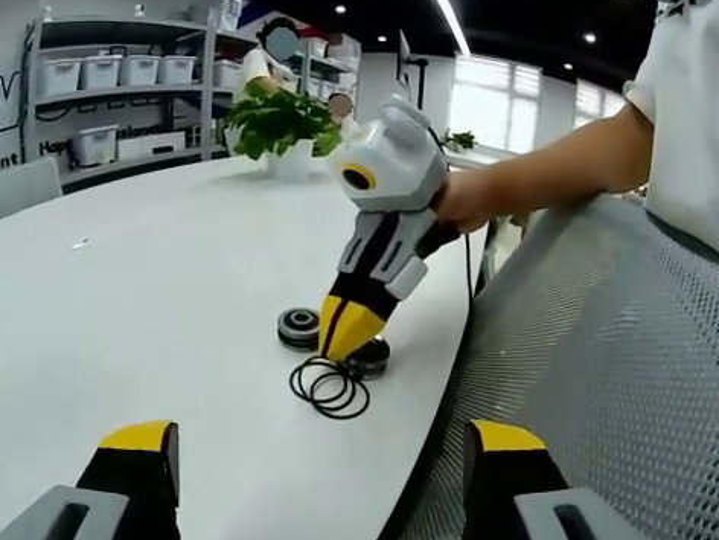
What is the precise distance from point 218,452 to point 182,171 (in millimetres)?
1122

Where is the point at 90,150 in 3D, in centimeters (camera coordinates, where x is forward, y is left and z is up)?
(152.9, 183.0, 85.4)

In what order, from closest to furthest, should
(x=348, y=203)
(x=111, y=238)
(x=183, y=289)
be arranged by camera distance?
(x=183, y=289) < (x=111, y=238) < (x=348, y=203)

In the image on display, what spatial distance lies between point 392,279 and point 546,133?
6127 mm

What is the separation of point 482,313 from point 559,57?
585.3 cm

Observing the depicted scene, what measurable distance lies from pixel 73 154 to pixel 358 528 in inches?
106.17

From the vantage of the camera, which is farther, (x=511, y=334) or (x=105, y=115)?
(x=105, y=115)

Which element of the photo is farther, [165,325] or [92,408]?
[165,325]

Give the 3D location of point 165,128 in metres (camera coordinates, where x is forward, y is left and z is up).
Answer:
(2.353, 1.746, 1.314)

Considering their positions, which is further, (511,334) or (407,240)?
(511,334)

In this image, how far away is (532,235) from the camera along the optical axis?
356mm

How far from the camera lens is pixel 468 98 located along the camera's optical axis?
508.7cm

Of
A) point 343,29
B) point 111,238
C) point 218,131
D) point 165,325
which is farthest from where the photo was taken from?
point 343,29

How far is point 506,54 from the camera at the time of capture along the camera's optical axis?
4.36m

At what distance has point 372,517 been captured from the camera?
14.3cm

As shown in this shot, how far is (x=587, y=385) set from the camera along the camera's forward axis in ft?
0.47

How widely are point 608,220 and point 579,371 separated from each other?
156 mm

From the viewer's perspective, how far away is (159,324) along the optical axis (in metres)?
0.27

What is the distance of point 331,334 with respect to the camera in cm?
24.7

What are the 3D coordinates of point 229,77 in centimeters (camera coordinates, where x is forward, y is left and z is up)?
(226.8, 109.3, 168.9)

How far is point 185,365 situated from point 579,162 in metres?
0.42

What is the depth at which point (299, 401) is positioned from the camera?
21.8 cm

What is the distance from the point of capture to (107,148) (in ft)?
5.37
